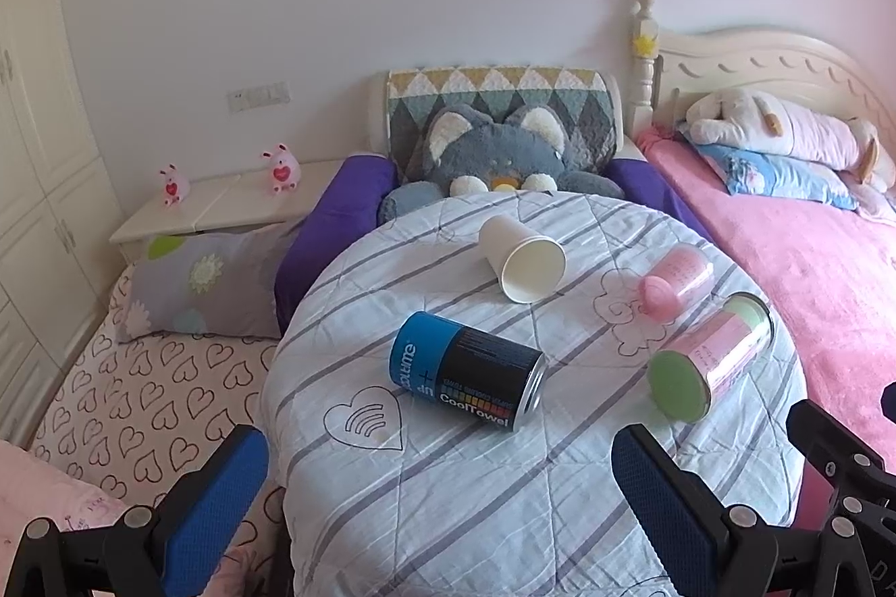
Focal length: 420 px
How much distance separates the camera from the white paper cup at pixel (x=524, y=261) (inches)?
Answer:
Approximately 16.2 in
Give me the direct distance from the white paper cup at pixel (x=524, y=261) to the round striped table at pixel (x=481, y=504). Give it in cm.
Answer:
Approximately 24.1 cm
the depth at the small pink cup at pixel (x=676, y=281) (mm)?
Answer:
Approximately 361 mm
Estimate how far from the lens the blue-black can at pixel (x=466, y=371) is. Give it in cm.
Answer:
Approximately 30.1 cm
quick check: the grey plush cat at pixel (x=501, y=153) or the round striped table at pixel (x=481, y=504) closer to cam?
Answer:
The round striped table
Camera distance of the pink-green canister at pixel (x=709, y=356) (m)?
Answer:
Approximately 0.275 m
